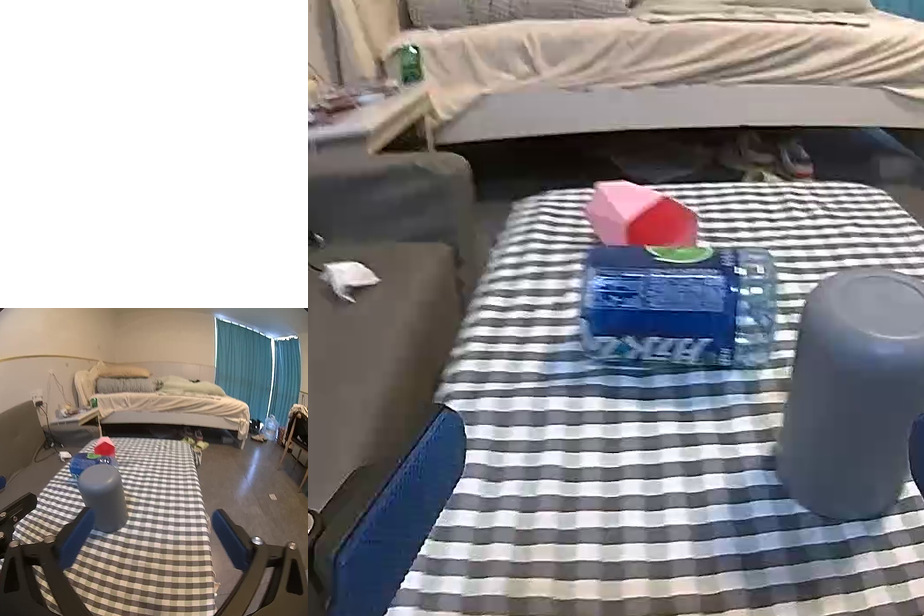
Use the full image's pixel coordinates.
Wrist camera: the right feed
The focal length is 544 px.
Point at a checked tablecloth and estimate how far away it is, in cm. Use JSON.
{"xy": [670, 578], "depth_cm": 20.2}
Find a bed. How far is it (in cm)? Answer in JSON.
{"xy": [670, 49], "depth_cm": 158.8}
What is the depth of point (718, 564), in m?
0.209
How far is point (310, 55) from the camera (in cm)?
126.3
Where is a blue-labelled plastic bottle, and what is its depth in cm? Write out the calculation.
Position in the image: (675, 310)
Edges: (579, 306), (776, 311)
Size in the image = sqrt((776 - 579)^2 + (311 - 306)^2) = 197 px
Real size ≈ 11.0 cm
Distance from the camera = focal length * real size / size in the image = 544 * 11.0 / 197 = 30.4 cm
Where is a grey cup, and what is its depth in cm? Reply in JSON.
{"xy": [866, 393], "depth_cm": 19.5}
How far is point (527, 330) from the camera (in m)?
0.352
